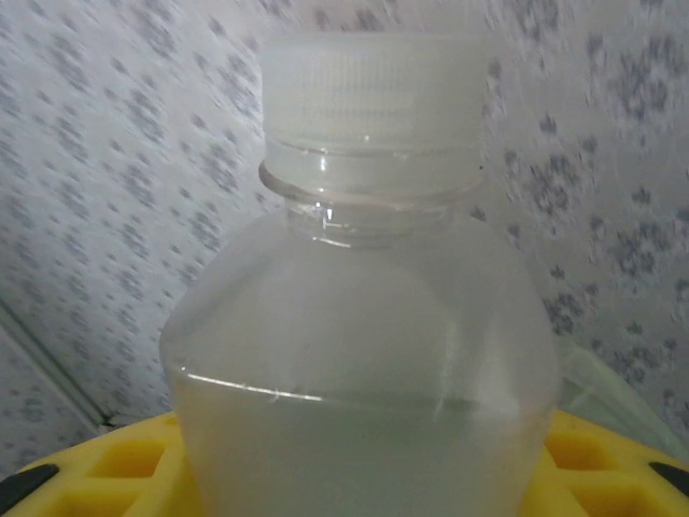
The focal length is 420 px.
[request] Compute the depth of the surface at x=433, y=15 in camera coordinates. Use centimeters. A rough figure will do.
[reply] 28
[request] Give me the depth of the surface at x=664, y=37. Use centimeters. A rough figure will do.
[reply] 25
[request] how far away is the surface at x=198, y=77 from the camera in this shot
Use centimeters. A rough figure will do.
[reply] 36
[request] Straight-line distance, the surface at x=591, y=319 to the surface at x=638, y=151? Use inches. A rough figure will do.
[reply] 6
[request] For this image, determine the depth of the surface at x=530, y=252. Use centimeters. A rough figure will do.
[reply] 36
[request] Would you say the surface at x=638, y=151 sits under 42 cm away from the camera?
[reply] yes
